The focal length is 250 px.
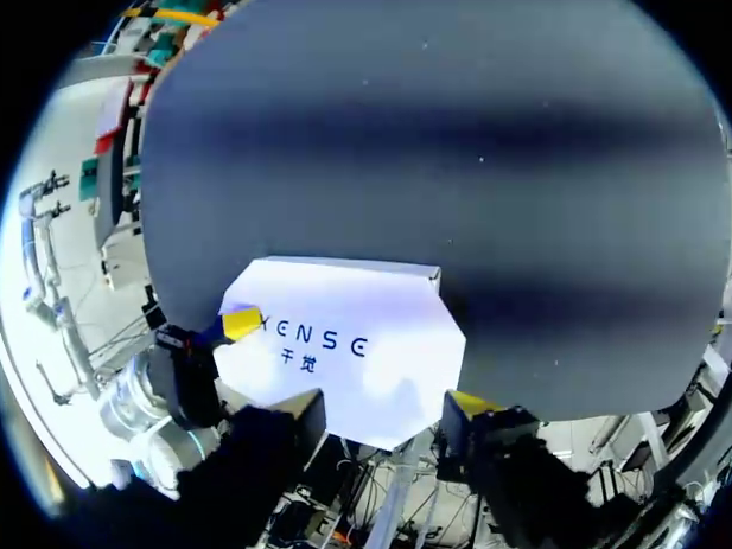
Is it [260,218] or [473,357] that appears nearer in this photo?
[473,357]

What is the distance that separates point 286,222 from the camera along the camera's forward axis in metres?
0.274

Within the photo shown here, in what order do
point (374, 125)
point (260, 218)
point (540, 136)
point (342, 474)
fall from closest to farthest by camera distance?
point (540, 136) → point (374, 125) → point (260, 218) → point (342, 474)

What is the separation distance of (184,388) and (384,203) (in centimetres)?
29.2

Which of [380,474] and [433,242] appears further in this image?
[380,474]

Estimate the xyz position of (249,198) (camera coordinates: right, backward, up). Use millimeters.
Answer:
(-150, -286, 100)

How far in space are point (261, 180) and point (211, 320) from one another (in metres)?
0.291

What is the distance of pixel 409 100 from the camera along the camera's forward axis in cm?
18.8

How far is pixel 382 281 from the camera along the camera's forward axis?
21.3 centimetres

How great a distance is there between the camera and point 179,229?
373 millimetres

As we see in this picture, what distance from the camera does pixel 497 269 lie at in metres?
0.203

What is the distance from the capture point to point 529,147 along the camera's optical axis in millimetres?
161

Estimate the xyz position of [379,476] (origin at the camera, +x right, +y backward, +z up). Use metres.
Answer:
(0.061, -1.133, -1.206)

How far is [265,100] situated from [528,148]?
0.299 metres

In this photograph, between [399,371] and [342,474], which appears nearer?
[399,371]

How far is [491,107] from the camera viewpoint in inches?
6.43

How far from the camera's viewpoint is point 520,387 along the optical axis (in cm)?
22.1

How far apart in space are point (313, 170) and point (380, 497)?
173.0cm

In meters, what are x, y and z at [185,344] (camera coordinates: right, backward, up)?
(-0.207, -0.220, -0.073)

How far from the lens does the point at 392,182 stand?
21.9 centimetres

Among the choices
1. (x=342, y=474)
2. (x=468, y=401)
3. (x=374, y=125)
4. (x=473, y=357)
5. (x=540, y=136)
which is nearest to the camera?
(x=468, y=401)

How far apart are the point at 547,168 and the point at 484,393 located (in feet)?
0.811

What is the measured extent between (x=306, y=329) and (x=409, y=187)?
0.535 ft
